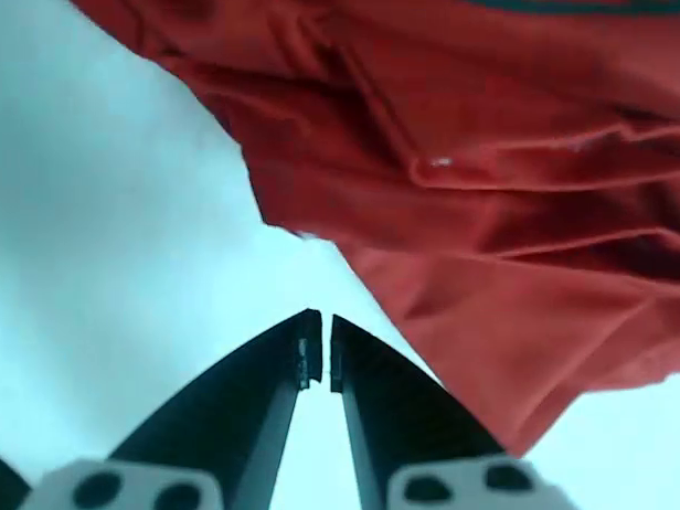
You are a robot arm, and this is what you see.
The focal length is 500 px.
**Question:** At what distance from the camera does the point at <561, 350> appear (cm)?
**Answer:** 16.7

**Question:** At what distance from the camera does the point at <33, 344> appear (cm)?
**Answer:** 18.3

**Question:** At what distance from the camera does the point at <369, 49> appear (cm)?
**Answer:** 12.8

**Question:** At what distance from the camera does the point at <229, 437> appear (cm)?
**Answer:** 8.7

**Question:** At what distance from the camera does the point at <580, 97> appear (cm)?
**Answer:** 13.1

